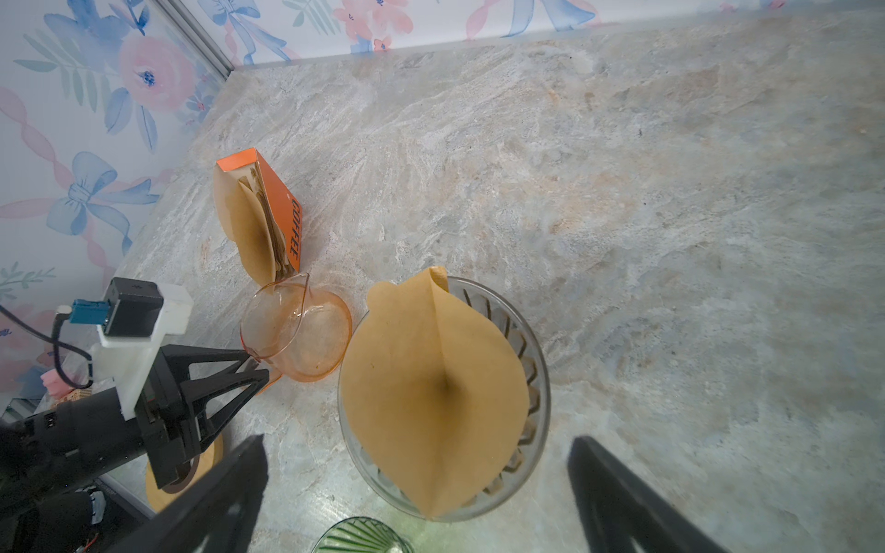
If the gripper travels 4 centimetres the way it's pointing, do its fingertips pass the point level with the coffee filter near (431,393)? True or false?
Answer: false
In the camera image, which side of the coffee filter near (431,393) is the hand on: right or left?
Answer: left
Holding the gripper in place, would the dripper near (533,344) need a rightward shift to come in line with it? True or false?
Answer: false
